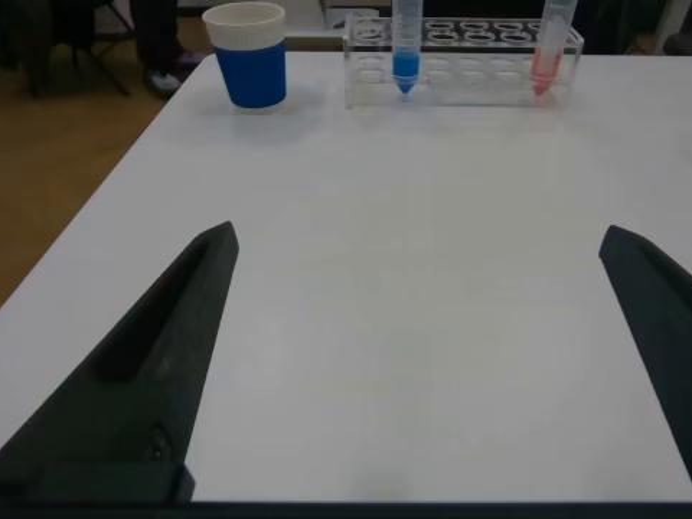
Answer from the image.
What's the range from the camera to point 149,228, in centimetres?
around 36.2 cm
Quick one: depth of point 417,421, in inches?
around 9.3 in
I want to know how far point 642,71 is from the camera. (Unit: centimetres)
around 55.2 cm
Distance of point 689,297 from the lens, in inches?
around 3.5 in
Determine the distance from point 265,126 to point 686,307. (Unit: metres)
around 0.437 m
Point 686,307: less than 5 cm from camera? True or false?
false
